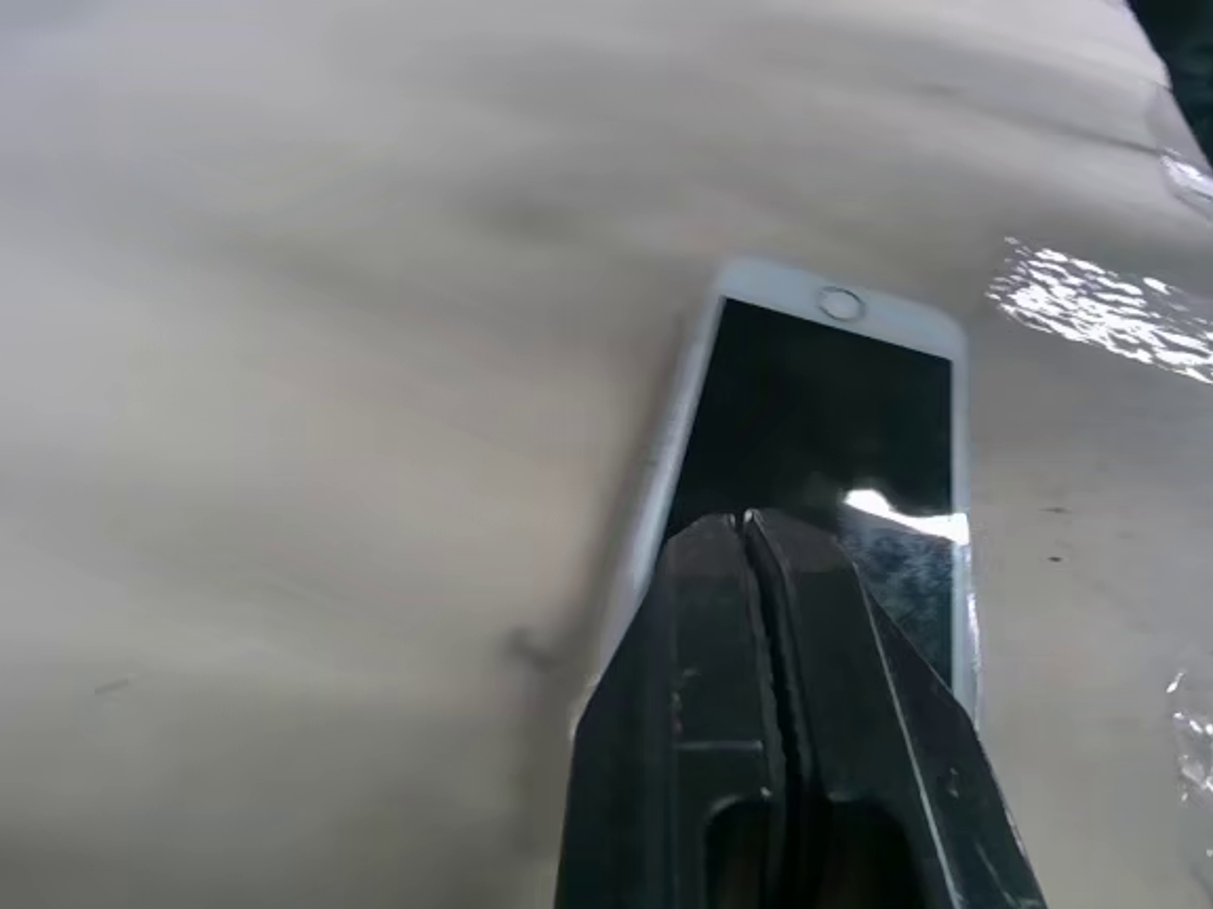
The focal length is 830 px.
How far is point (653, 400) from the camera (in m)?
0.168
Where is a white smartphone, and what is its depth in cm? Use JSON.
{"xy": [866, 362], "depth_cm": 17.6}
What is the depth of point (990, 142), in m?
0.289
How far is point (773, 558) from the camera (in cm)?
7.6
